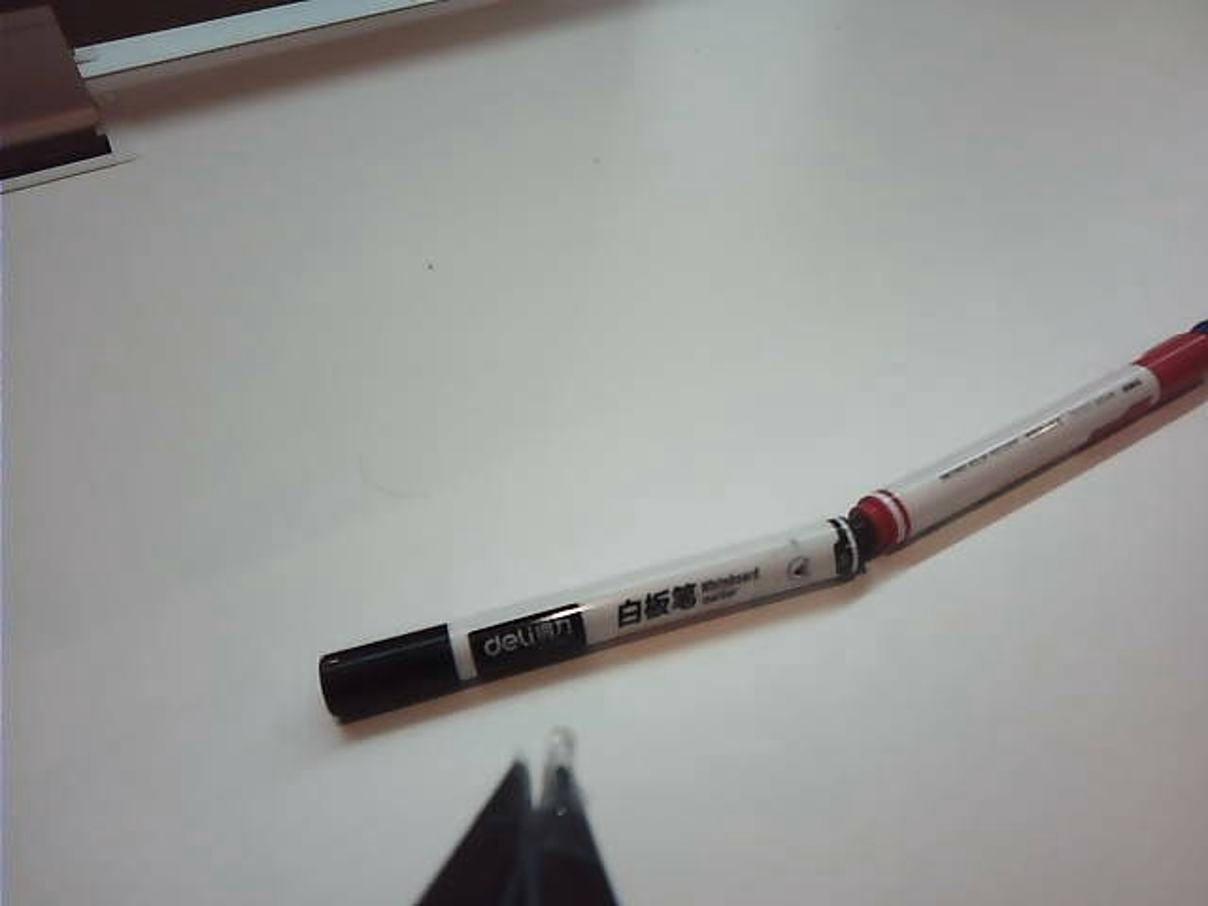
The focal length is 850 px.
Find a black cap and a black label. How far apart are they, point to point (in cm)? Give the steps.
Black cap: at (374, 678), depth ≈ 20.5 cm
Black label: at (535, 640), depth ≈ 21.1 cm
Difference in the image plane ≈ 3.8 cm
Depth difference = 21.1 - 20.5 = 0.6 cm
Straight-line distance = √(difference in the image plane² + depth difference²) = √(3.8² + 0.6²) = 3.8 cm
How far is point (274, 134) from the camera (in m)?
0.475
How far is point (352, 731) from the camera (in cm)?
20.7
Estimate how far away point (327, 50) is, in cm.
57.6
